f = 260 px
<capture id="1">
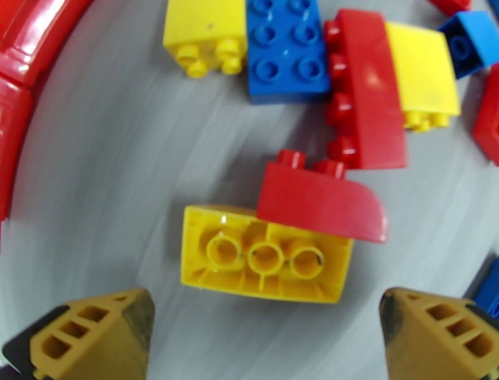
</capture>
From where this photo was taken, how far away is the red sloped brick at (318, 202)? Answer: 8.5 centimetres
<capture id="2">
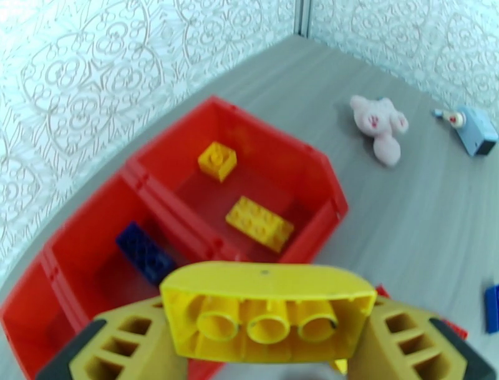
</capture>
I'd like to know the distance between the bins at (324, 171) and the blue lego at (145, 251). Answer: 18.4 centimetres
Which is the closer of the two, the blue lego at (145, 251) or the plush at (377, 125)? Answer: the blue lego
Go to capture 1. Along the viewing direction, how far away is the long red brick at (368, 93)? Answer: 8.2 centimetres
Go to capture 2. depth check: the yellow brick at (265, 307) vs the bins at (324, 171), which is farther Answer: the bins
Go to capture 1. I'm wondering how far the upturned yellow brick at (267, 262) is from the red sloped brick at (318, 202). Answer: 3.3 centimetres
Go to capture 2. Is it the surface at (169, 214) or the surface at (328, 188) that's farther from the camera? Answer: the surface at (328, 188)
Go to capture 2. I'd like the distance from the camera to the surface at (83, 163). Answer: 31.3 centimetres
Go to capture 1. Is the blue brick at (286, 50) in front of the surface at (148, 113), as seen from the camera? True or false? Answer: true
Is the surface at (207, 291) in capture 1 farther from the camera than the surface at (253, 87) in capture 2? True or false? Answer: false
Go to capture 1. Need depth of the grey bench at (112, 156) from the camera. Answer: 11.6 centimetres
